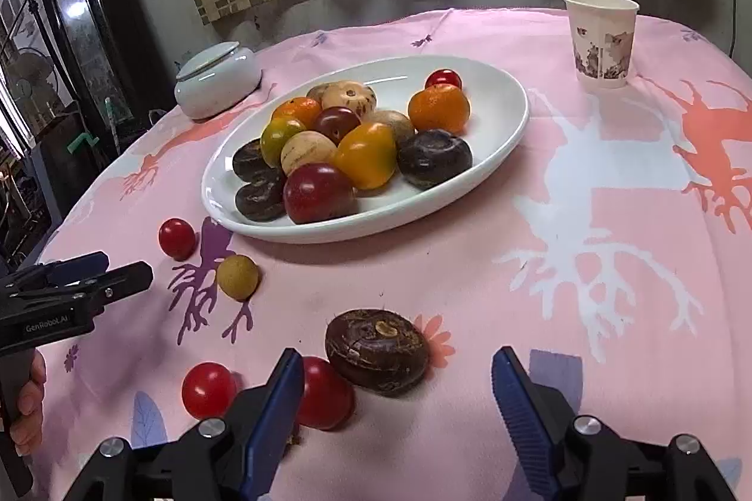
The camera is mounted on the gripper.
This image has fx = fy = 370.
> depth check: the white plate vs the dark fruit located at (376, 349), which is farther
white plate
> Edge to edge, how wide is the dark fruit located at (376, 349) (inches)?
1.7
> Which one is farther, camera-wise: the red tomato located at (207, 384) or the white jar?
white jar
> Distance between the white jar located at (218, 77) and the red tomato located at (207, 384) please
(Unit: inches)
17.4
